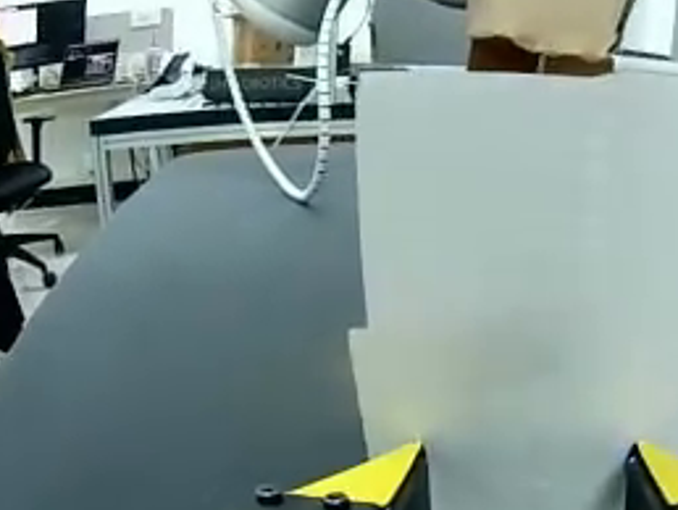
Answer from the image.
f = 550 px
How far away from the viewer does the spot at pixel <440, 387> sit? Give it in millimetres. 104 millimetres
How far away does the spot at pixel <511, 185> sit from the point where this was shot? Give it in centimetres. 8.7 centimetres
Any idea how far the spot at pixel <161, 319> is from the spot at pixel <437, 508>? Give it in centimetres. 21.8 centimetres
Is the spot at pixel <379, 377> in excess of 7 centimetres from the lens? yes
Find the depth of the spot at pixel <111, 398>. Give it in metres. 0.227 metres
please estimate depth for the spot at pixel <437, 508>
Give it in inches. 4.5 inches
